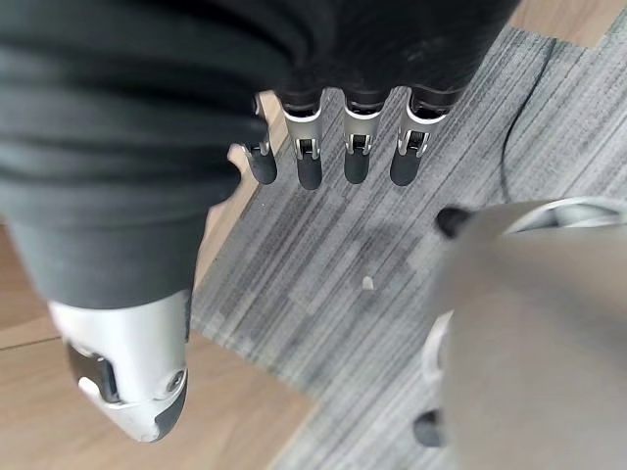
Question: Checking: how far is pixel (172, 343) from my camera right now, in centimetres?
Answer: 7.2 cm.

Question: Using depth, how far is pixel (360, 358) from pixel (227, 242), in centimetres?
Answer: 39.9 cm.

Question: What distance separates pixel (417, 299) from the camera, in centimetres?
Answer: 60.3 cm.

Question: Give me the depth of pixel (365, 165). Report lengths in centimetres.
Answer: 18.3 cm.

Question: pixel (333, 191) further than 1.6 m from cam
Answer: No.

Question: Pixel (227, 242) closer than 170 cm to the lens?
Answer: Yes.

